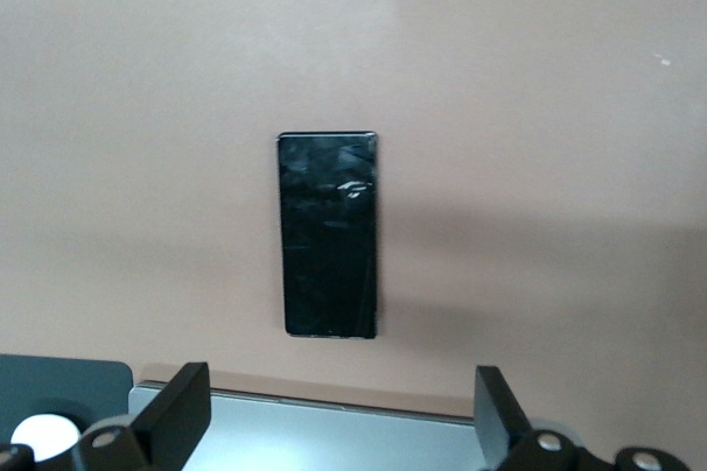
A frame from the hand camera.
<question>Vertically, in the tool's frame, how far is it from the tool tip's line to the slim black phone at x=328, y=169, in meters?</question>
<answer>up: 0.071</answer>
<question>What direction, left or right, puts the gripper in line with the slim black phone at x=328, y=169?</question>
<answer>left</answer>
<question>How far ahead along the tool axis is the slim black phone at x=328, y=169 from the TCP, in meters? Digits only.</question>
<answer>0.176</answer>
